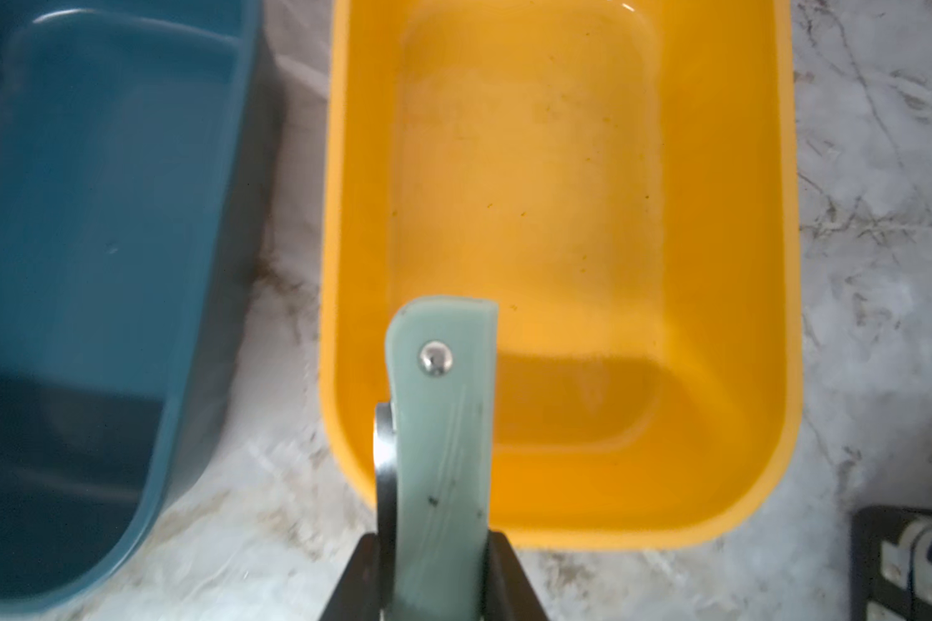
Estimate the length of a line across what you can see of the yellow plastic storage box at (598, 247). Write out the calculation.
Physical size ≈ 16.4 cm
Edge pixels: (324, 247), (798, 247)
Size in the image = 798 − 324 = 474 px
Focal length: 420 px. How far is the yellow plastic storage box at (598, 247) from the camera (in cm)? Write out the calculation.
Depth = focal length × physical size / size in the image = 420 × 16.4 / 474 = 14.5 cm
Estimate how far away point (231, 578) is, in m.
0.198
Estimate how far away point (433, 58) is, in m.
0.211
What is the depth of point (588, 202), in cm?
20.8
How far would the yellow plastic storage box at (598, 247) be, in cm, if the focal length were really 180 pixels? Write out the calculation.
Depth = focal length × physical size / size in the image = 180 × 16.4 / 474 = 6.2 cm
